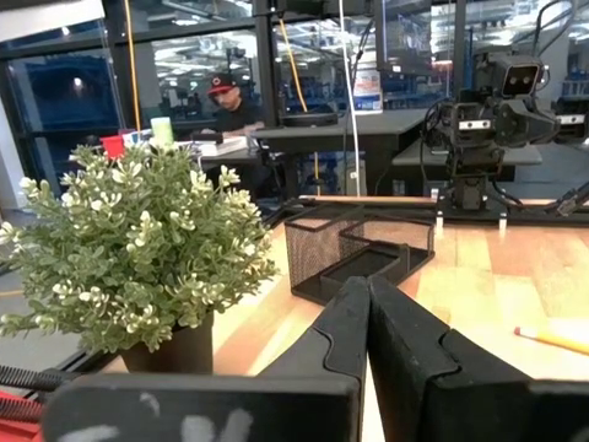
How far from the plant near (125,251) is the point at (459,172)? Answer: My estimate is 58.9 centimeters.
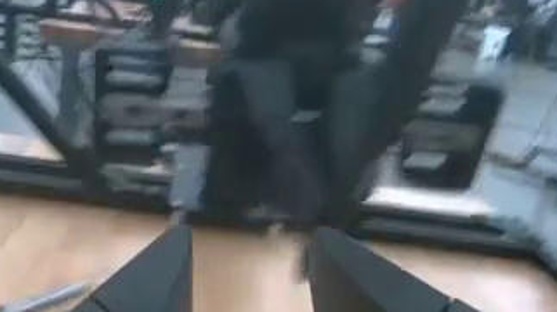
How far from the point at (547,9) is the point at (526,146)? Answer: My estimate is 101.7 centimeters.
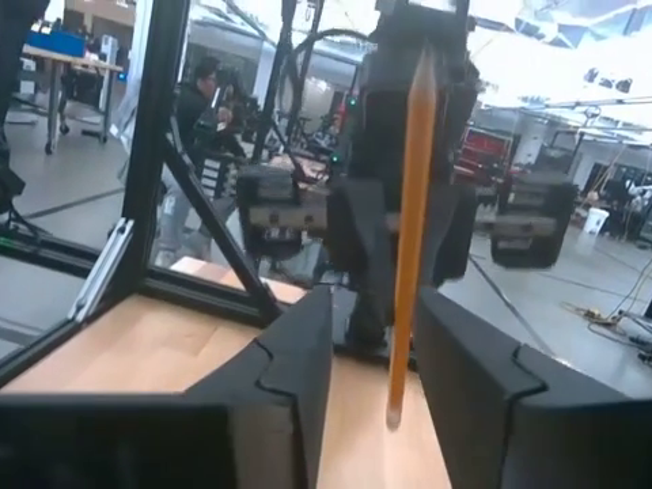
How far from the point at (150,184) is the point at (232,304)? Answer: My estimate is 20.4 centimeters.
